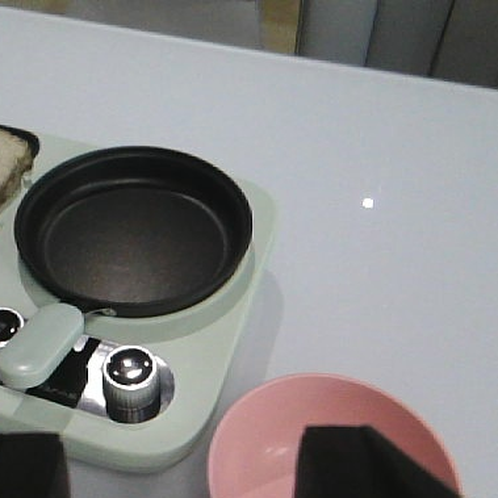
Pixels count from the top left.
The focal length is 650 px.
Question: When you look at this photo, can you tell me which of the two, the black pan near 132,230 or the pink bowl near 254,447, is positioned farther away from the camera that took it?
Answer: black pan

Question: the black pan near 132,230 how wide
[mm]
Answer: 163

